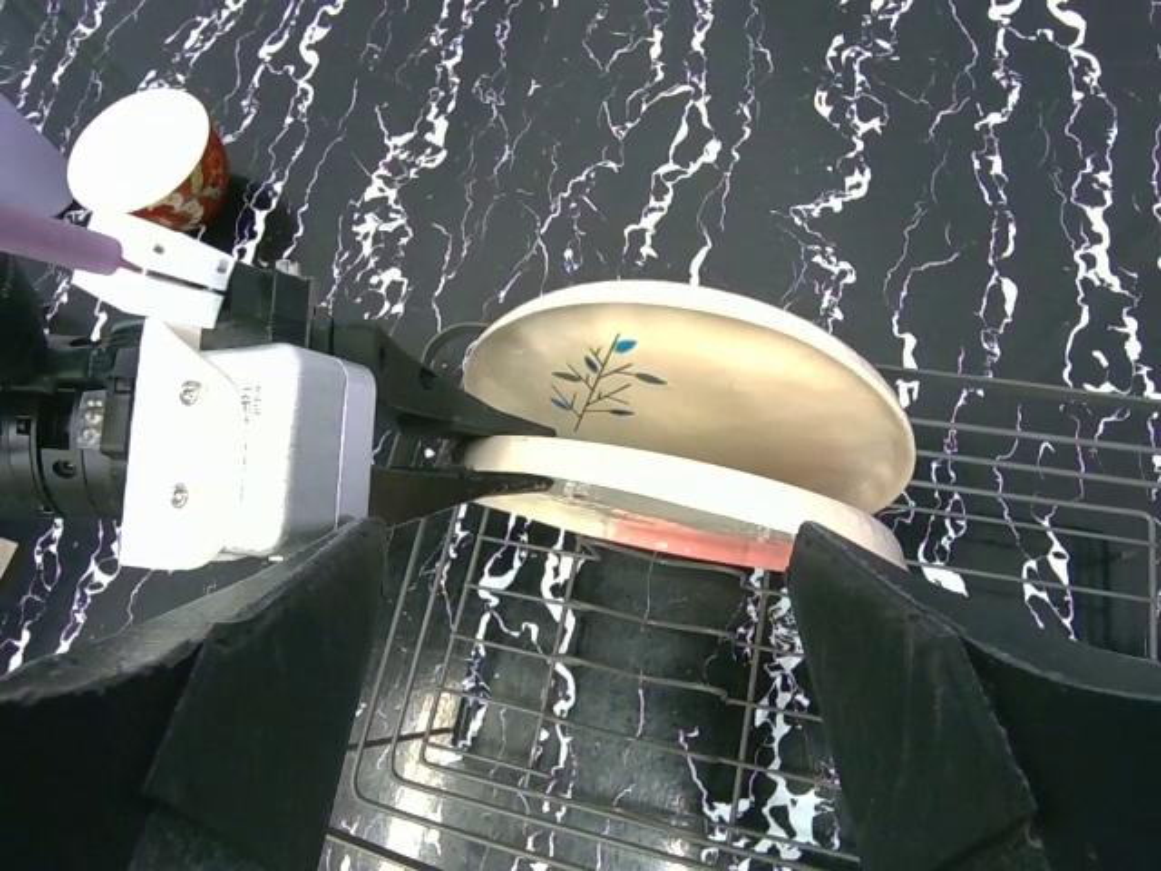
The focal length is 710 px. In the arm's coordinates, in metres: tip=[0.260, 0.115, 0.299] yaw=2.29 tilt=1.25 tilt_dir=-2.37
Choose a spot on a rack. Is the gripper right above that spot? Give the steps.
Rack: at (586, 706)
Where the gripper would land: (674, 654)
Error right in the picture ≈ -0.052 m
Error up in the picture ≈ -0.028 m
Picture right, in the arm's axes = (cos(yaw), sin(yaw)) = (cos(2.29), sin(2.29)) = (-0.659, 0.752)
Picture up, in the arm's axes = (-sin(yaw), cos(yaw)) = (-0.752, -0.659)
Move = error right × picture right + error up × picture up = -0.052 × (-0.659, 0.752) + (-0.028) × (-0.752, -0.659) = (0.055, -0.021) m
New position = tip + move = (0.260, 0.115) + (0.055, -0.021) = (0.315, 0.094) m
Length of the move = √(0.055² + (-0.021)²) = 0.059 m
Lined up (within 0.02 m)? 0.059 ≥ 0.02, so no
